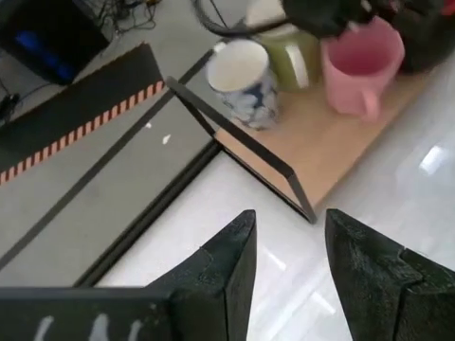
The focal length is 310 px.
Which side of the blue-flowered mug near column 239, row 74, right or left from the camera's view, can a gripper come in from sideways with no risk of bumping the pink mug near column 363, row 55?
left
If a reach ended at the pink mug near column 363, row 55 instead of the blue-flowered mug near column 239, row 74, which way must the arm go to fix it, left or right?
left
